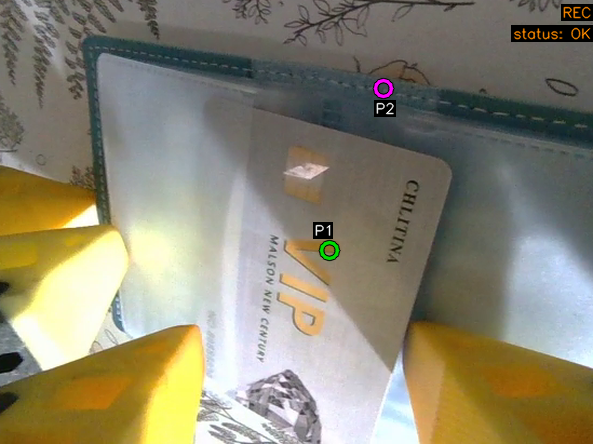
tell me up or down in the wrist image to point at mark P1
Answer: up
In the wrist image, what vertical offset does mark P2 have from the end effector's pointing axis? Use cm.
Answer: 5.4 centimeters up
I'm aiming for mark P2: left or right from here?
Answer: right
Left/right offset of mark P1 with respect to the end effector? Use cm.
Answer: 0.5 centimeters right
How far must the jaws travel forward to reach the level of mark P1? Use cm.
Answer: 0.8 centimeters
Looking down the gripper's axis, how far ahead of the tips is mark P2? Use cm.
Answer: 1.4 centimeters
